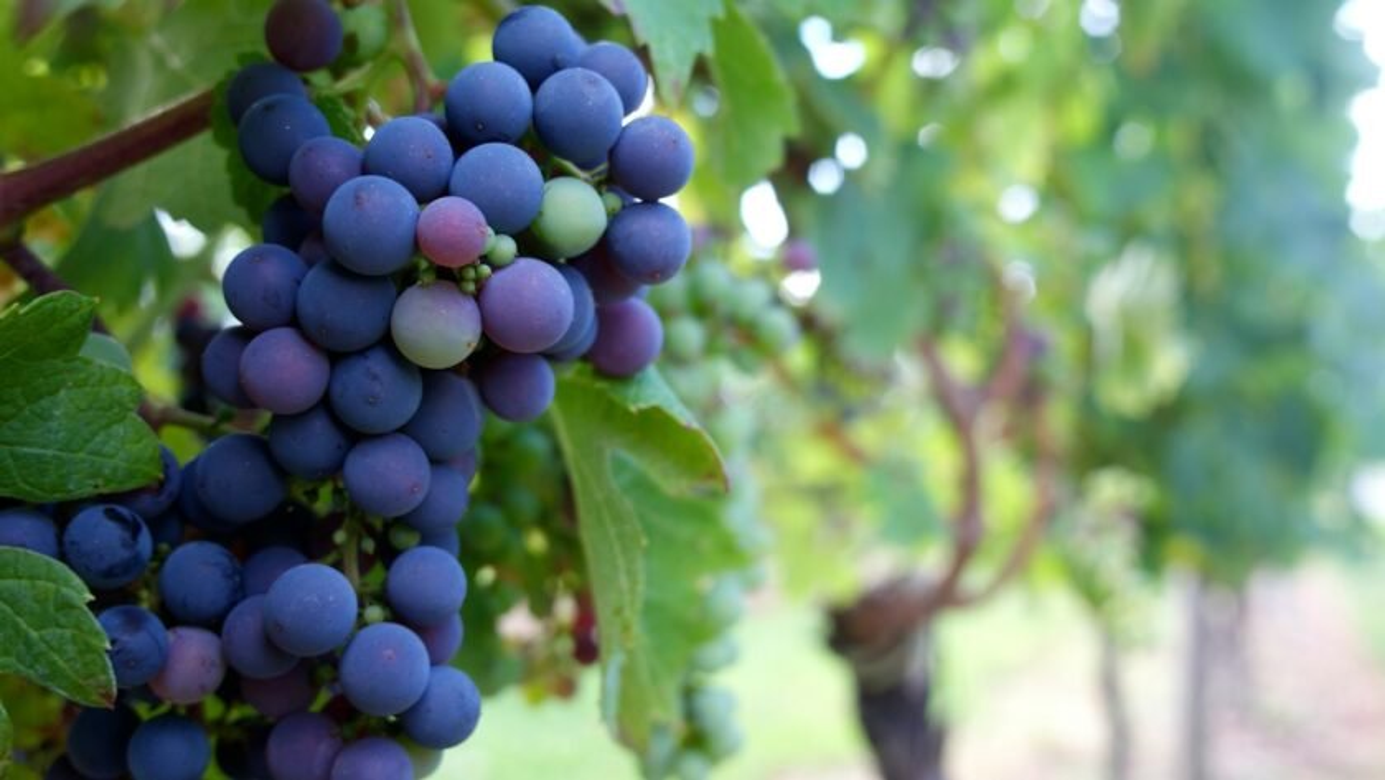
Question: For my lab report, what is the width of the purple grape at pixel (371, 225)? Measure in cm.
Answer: 1.3

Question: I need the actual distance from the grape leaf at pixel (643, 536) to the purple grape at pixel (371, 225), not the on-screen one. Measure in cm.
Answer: 9.4

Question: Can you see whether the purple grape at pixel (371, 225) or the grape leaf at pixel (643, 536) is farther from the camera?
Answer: grape leaf

